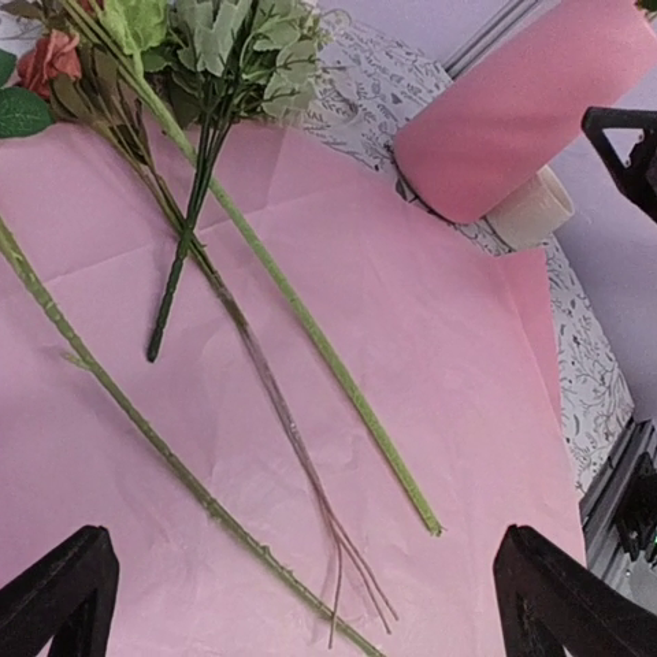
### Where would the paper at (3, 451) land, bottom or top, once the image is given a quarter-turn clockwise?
top

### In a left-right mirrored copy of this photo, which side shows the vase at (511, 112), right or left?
left

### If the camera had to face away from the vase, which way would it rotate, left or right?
left

